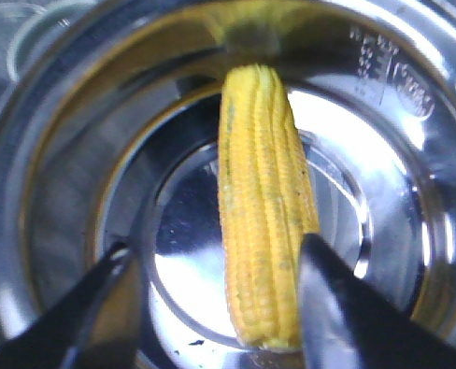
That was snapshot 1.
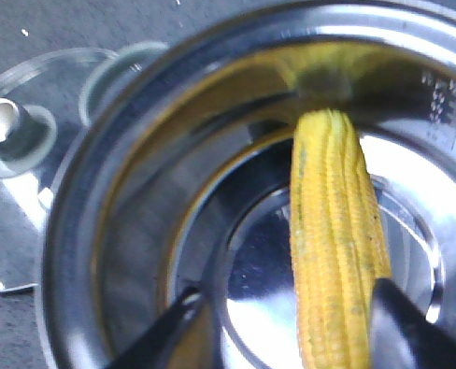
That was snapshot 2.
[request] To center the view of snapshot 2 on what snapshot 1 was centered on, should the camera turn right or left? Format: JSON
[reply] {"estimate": "right"}
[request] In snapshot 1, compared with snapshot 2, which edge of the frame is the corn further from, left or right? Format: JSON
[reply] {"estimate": "right"}
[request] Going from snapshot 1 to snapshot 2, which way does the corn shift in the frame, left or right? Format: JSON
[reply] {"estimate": "right"}
